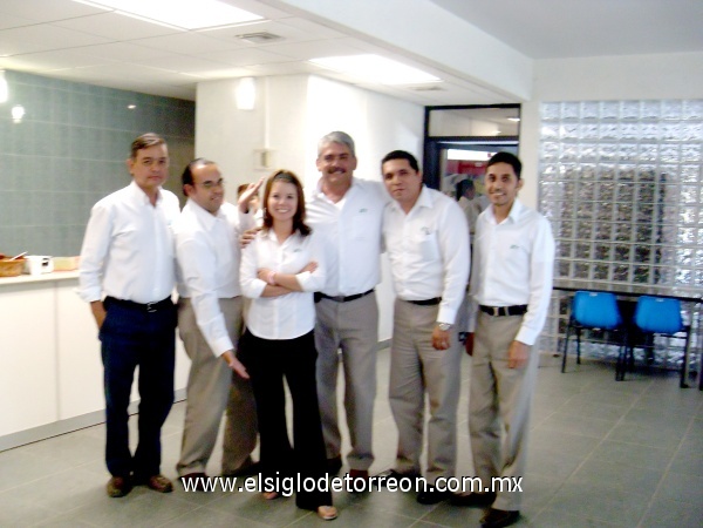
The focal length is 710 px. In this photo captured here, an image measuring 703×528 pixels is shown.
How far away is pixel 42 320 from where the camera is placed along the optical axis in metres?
4.21

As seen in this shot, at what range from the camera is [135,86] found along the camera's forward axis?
6730 mm

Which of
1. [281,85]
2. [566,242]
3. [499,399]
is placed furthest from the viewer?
[566,242]

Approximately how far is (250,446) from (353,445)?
554 mm

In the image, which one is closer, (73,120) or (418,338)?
(418,338)

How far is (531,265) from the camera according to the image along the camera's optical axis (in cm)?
321

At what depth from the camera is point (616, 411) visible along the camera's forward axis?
5242mm

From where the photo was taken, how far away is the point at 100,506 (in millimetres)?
3396

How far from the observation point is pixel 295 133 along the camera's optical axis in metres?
5.82

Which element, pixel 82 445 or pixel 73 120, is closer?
pixel 82 445

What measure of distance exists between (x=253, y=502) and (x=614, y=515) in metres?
1.74

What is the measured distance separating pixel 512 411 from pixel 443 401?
34 cm

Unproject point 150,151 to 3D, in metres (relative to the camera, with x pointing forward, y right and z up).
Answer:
(3.37, -0.95, 0.53)

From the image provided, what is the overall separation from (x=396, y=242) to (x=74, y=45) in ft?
9.41

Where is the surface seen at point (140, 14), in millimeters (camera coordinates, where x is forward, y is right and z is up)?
(3969, -1176, 1385)

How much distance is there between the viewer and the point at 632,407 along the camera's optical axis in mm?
5344

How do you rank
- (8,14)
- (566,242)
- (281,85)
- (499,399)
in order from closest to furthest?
(499,399), (8,14), (281,85), (566,242)

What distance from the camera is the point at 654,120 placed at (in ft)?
21.4

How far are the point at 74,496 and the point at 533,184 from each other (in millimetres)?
5058

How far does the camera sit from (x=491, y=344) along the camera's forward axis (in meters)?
3.29

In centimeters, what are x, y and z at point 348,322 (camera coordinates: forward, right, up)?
(350, -1, -28)

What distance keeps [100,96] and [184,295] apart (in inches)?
163

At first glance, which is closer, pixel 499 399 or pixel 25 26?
pixel 499 399
